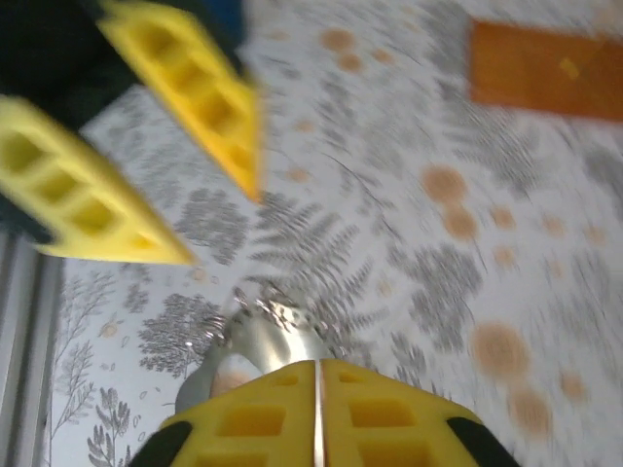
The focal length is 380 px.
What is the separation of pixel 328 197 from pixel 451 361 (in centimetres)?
16.0

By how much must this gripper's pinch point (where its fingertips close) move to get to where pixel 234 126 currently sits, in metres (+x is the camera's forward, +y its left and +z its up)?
(0.024, 0.026, 0.068)

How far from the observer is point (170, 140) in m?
0.353

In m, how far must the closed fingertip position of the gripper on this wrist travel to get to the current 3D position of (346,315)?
0.192

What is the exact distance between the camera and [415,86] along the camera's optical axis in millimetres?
400

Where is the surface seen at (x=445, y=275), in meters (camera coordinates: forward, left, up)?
(0.300, -0.103, -0.034)

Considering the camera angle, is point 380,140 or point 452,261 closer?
point 452,261

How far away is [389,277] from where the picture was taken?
29.7 cm

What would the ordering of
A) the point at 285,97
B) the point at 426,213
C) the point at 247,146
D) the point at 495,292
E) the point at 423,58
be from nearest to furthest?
the point at 247,146 → the point at 495,292 → the point at 426,213 → the point at 285,97 → the point at 423,58

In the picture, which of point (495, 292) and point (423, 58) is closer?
point (495, 292)

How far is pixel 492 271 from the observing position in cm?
30.2

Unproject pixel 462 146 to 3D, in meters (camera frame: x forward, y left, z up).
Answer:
(0.362, -0.142, 0.083)

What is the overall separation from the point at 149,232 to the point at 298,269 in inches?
7.61

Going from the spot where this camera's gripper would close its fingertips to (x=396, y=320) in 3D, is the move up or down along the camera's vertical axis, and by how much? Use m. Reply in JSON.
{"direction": "down", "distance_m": 0.029}

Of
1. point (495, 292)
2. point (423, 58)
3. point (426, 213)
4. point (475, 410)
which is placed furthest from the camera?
point (423, 58)

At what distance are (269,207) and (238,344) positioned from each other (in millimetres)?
116

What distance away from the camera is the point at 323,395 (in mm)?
72

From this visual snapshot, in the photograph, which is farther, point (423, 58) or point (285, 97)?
point (423, 58)

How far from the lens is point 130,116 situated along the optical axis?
366mm

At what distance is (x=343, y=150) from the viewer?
0.355 metres

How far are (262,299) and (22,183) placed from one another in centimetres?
20.0

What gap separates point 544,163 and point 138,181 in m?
0.373

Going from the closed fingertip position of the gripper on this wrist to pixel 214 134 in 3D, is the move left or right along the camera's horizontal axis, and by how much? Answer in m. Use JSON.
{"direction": "left", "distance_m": 0.031}

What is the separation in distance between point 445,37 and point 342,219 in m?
0.280

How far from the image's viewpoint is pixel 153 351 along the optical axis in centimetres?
26.5

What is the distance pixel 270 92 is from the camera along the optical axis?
387 mm

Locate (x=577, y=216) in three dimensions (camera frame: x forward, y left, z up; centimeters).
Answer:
(33.0, -23.1, 1.5)
